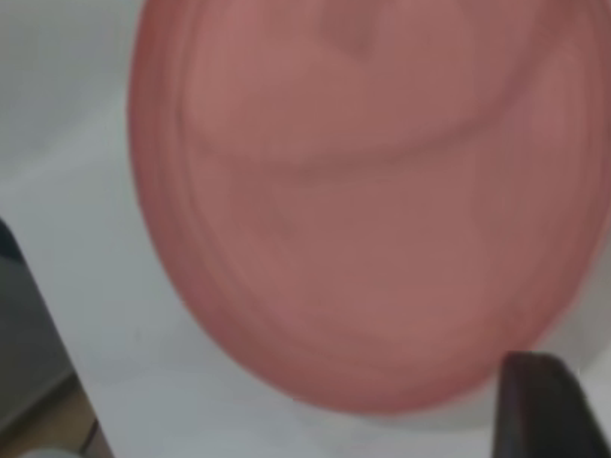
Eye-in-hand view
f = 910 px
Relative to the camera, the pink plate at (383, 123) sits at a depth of 34.1cm.
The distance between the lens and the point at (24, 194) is 48.5cm.
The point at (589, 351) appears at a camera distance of 36.8cm.
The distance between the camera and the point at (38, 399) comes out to 132.9cm.
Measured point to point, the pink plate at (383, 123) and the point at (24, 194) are 23.1cm apart.
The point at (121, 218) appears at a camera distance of 46.0cm.
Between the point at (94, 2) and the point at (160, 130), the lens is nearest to the point at (160, 130).
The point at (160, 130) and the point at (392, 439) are 15.9cm apart.
